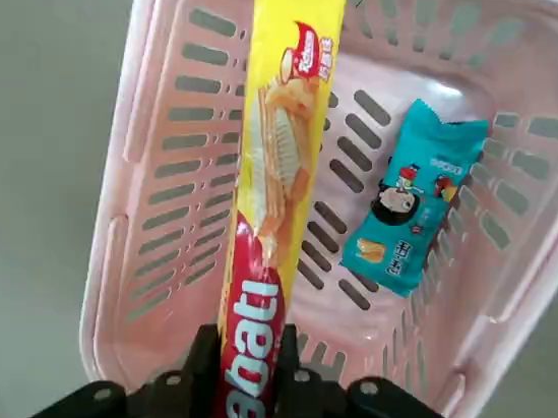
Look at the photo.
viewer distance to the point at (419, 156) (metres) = 0.259
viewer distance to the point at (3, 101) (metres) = 0.405
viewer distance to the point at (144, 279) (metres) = 0.249
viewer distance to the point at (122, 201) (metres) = 0.204
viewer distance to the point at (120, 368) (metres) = 0.240
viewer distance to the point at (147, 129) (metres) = 0.196
